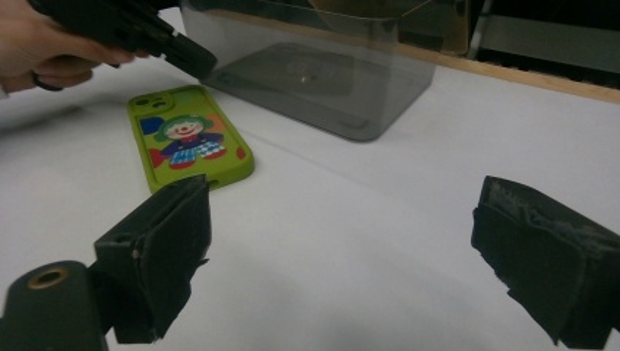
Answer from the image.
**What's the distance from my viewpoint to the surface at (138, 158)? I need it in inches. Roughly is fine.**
The surface at (138, 158) sits about 10in away.

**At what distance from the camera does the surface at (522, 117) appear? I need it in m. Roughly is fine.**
I'd say 0.30m.

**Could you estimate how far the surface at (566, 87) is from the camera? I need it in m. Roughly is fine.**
0.35m, roughly.

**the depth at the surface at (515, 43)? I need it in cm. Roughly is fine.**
Roughly 140cm from the viewpoint.

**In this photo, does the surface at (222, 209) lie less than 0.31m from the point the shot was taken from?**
Yes.

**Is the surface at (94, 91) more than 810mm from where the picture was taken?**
No.

